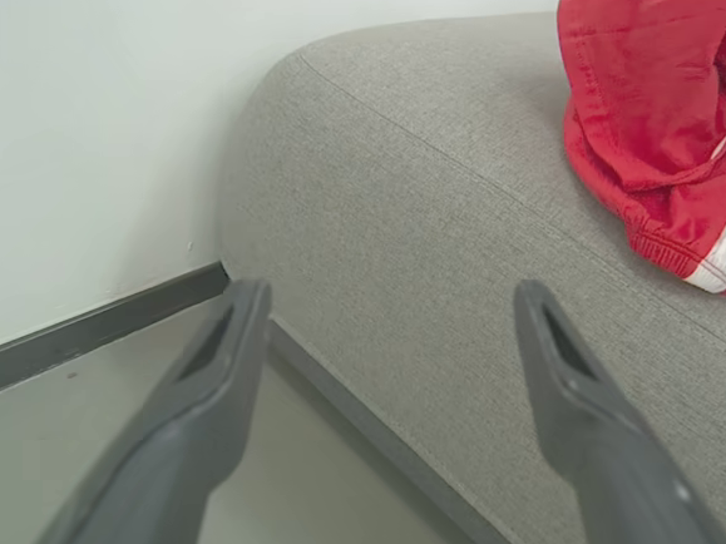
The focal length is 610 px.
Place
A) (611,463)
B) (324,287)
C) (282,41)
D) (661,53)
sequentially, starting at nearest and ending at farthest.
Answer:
1. (611,463)
2. (661,53)
3. (324,287)
4. (282,41)

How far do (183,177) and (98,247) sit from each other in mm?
100

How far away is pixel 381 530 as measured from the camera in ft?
1.774

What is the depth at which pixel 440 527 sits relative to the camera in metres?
0.553

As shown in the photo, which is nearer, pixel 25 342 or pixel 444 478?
pixel 444 478

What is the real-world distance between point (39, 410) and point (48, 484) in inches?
3.03

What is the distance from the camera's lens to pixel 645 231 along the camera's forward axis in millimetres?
343

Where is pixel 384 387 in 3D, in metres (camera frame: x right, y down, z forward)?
(0.018, 0.091, 0.477)

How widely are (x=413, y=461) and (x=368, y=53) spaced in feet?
1.094

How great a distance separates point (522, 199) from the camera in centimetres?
39.1

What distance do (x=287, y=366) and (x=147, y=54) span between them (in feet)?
1.094

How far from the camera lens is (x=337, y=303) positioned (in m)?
0.485

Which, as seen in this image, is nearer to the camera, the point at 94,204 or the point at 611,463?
the point at 611,463

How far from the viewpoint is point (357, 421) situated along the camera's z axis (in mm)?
529

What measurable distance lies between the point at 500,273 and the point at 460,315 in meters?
0.042

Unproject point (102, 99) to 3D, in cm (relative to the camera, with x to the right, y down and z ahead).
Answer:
(-20.1, -13.4, 47.8)

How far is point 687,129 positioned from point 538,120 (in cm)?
10.4

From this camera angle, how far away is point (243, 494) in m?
0.535

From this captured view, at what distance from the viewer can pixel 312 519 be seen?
1.749ft

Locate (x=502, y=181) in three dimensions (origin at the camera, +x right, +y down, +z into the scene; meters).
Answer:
(0.093, -0.060, 0.400)

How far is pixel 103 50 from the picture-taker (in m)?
0.456

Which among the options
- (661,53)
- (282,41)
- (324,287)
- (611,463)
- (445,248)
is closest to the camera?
(611,463)

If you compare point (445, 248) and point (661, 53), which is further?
point (445, 248)
